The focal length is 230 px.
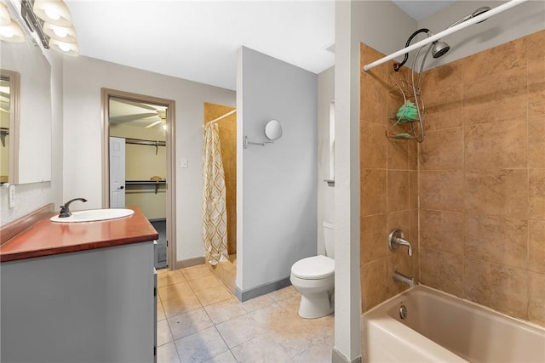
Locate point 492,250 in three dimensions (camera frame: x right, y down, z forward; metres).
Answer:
(1.31, 0.41, 1.37)

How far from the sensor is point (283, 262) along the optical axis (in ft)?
7.80

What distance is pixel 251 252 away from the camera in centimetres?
216

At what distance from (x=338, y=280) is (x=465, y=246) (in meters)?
0.88

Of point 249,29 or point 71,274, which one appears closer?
point 71,274

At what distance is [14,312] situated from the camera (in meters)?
0.79

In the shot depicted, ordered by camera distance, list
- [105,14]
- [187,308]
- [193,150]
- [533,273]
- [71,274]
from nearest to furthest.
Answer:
[71,274], [533,273], [105,14], [187,308], [193,150]

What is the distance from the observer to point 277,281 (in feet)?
7.63

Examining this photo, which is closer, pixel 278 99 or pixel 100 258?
pixel 100 258

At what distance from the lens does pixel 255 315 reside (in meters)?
1.89

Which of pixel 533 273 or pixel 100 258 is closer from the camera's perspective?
pixel 100 258

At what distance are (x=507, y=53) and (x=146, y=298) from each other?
7.55 ft

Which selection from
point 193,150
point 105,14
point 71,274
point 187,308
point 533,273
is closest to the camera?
point 71,274

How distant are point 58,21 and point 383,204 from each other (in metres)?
2.14

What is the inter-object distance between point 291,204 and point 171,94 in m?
1.90

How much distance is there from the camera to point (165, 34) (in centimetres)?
192

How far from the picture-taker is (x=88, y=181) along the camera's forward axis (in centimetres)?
228

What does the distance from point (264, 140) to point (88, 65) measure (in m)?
1.90

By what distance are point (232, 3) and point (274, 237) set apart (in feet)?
6.41

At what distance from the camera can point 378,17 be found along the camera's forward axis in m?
1.45

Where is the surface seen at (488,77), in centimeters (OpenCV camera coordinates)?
(131, -63, 139)

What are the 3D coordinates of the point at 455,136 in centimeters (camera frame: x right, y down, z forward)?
(121, -30, 152)

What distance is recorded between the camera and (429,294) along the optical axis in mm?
1556
